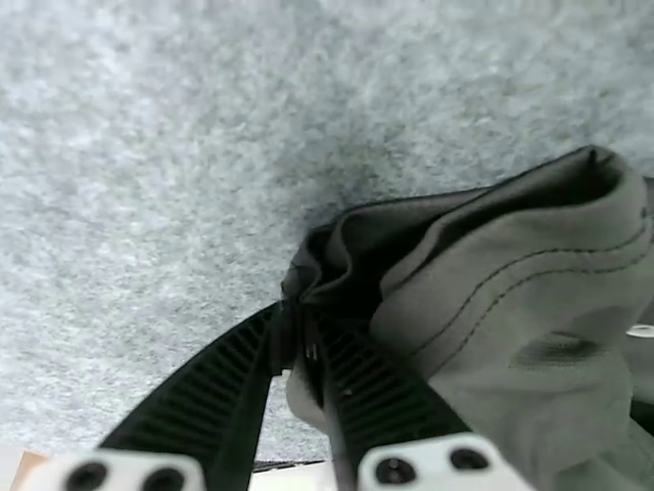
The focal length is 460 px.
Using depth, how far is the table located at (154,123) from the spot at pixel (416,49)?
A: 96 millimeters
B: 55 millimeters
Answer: B
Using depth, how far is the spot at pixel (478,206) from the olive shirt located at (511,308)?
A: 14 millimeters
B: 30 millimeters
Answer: B
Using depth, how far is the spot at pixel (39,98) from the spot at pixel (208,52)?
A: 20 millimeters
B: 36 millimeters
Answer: B
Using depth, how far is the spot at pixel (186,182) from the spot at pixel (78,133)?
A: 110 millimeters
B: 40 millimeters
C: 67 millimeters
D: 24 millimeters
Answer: D
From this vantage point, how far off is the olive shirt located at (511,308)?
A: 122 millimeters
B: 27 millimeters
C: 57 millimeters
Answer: A
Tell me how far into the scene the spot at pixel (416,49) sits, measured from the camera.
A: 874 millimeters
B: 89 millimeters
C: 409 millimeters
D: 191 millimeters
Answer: B
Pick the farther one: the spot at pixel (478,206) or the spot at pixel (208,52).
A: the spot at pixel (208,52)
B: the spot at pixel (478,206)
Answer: B
